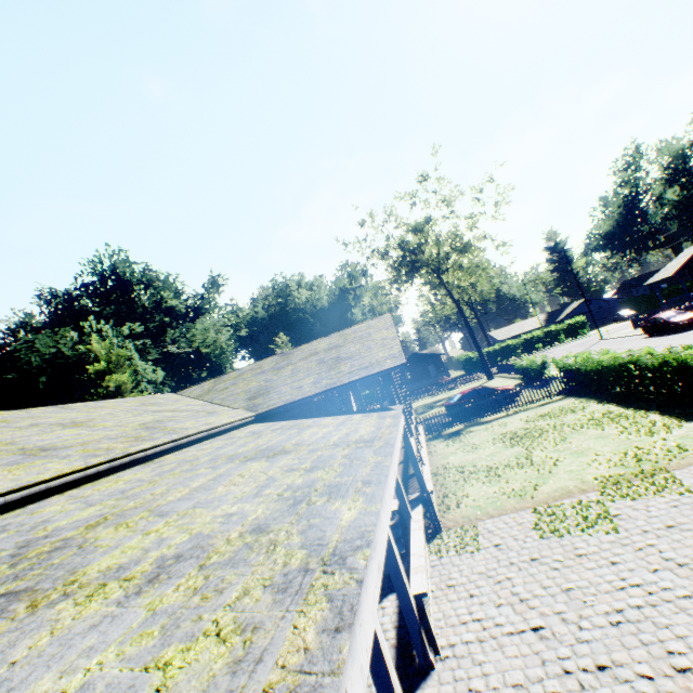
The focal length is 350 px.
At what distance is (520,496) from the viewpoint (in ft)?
31.0

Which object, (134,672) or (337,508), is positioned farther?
(337,508)

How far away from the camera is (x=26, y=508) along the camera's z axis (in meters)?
3.78

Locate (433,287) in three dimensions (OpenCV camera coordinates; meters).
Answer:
(17.69, -11.98, 70.31)

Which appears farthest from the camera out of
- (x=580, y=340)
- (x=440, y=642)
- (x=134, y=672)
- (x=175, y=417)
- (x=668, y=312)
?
(x=580, y=340)

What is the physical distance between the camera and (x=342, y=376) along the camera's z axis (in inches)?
380

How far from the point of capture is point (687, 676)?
3.96m

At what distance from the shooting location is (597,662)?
4.45m

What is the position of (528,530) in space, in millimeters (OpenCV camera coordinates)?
(4130, 4155, 7844)

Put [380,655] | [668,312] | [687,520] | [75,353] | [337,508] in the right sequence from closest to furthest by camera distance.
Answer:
1. [337,508]
2. [380,655]
3. [687,520]
4. [668,312]
5. [75,353]

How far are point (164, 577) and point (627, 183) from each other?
107 m

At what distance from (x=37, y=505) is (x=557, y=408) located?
19.4 m

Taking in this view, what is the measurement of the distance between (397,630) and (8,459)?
22.1ft

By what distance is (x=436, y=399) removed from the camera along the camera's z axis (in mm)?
38500

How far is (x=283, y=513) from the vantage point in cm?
260

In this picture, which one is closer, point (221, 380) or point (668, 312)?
point (221, 380)

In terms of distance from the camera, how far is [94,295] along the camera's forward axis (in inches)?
1652

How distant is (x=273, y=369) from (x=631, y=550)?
11.0m

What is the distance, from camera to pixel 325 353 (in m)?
12.6

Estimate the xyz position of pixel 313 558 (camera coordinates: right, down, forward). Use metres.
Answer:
(-0.18, 1.16, 1.90)

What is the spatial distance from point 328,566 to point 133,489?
3212mm

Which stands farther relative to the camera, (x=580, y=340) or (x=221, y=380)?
(x=580, y=340)

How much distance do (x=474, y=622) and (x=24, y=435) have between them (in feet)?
28.4
